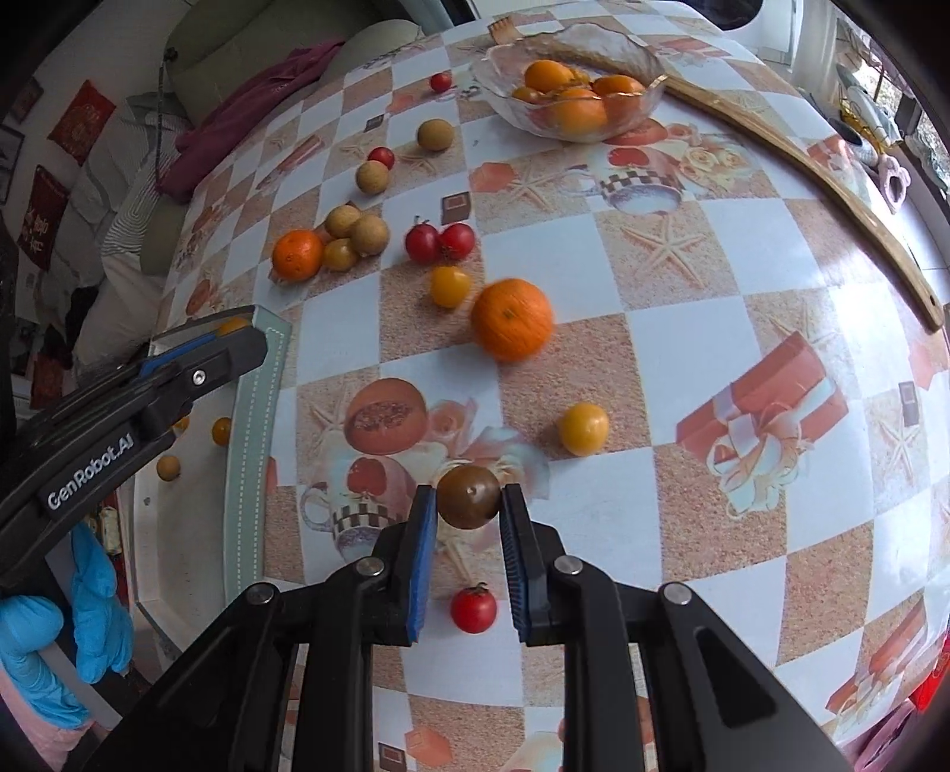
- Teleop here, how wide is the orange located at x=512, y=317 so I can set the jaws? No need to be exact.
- Side to side, the width of the orange located at x=512, y=317 is about 3 cm.
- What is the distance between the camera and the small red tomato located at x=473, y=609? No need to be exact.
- As far as I can tell, the small red tomato located at x=473, y=609 is 14 cm from the camera.
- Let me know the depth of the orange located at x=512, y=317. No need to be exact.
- The depth of the orange located at x=512, y=317 is 14 cm.
